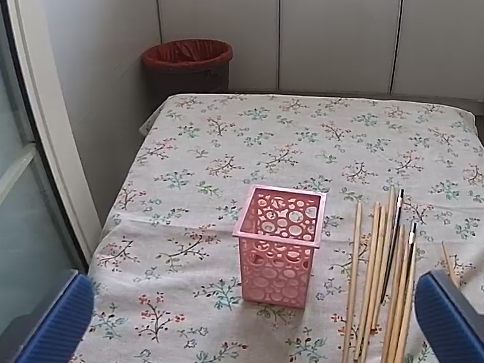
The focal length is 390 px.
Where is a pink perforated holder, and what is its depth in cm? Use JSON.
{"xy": [282, 265], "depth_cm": 35.4}
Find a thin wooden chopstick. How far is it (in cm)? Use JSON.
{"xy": [356, 240], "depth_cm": 45.6}
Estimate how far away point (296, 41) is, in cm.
123.9
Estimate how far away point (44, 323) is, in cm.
7.9
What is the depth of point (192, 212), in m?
0.508
